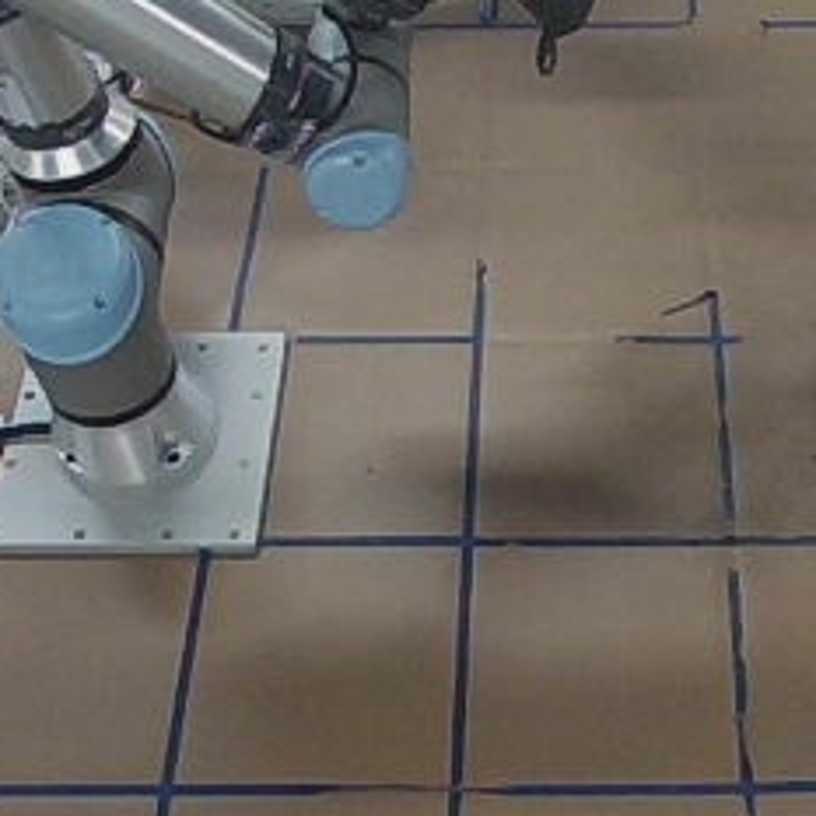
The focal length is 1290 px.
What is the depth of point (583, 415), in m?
1.247
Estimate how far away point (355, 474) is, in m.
1.218
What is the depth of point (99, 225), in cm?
103.8
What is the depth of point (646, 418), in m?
1.242
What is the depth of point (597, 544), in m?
1.175
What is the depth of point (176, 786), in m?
1.061
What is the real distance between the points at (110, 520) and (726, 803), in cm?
61.2
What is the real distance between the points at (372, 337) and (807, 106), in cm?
57.1
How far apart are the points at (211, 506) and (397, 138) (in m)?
0.408
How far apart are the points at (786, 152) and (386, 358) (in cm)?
50.6
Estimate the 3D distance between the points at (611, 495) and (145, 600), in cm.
43.0
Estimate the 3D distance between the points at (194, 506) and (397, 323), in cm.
28.3
